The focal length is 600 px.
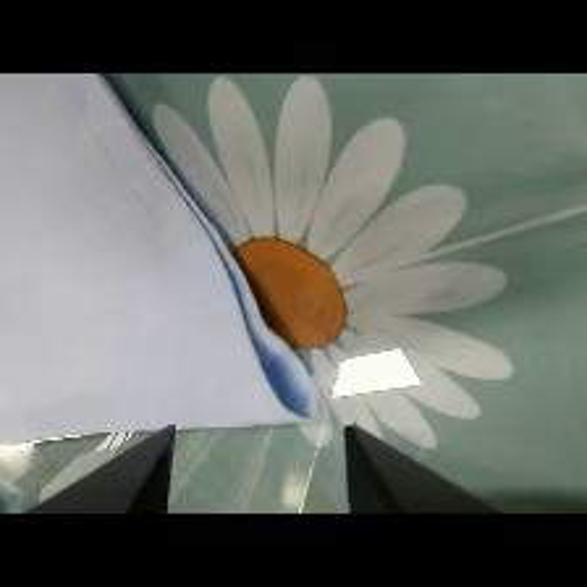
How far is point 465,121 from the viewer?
0.12m

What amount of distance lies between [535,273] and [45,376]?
21.7 cm

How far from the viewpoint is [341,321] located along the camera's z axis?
168 millimetres

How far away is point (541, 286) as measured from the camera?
0.436 ft

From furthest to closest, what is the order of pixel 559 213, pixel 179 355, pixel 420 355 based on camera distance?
pixel 179 355 > pixel 420 355 > pixel 559 213

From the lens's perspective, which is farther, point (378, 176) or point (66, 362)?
point (66, 362)

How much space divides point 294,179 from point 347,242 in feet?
0.07

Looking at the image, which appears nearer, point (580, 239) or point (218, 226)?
point (580, 239)

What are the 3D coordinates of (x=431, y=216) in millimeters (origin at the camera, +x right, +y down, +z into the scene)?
(40, -25, 136)

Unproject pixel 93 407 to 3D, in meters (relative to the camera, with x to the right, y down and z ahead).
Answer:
(-0.073, 0.037, 0.273)

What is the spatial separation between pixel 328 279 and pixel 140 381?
0.356 feet

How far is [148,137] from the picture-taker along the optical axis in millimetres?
164

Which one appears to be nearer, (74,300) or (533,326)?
(533,326)

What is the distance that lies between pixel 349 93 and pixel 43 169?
0.356ft

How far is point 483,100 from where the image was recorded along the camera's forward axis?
0.12 metres

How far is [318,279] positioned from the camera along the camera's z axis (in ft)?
0.54

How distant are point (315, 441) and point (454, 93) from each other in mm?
126

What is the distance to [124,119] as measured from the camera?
0.16 m

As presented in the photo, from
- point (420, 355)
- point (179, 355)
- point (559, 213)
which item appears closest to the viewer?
point (559, 213)

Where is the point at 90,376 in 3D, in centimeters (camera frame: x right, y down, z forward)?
(-7.0, 2.1, 25.8)

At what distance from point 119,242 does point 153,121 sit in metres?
0.05

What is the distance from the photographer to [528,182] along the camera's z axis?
0.397 ft

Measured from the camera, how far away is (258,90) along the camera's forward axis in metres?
0.14
